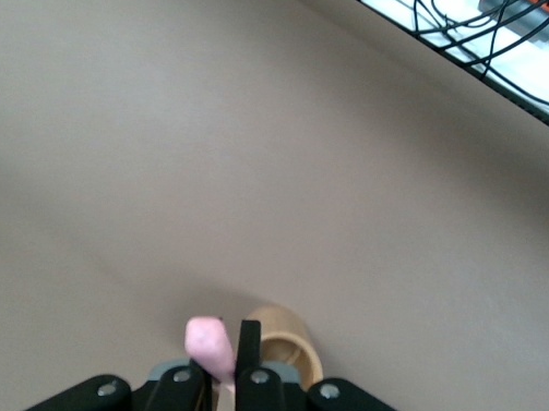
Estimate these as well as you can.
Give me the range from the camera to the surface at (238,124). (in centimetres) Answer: ~50 cm
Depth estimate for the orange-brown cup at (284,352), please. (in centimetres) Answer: ~48 cm
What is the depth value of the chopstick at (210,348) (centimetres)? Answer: ~12 cm
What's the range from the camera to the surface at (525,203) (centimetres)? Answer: ~50 cm
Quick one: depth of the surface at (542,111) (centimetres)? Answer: ~50 cm
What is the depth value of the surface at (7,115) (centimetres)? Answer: ~49 cm
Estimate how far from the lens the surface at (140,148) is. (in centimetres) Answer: ~49 cm
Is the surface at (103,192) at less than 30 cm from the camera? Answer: no
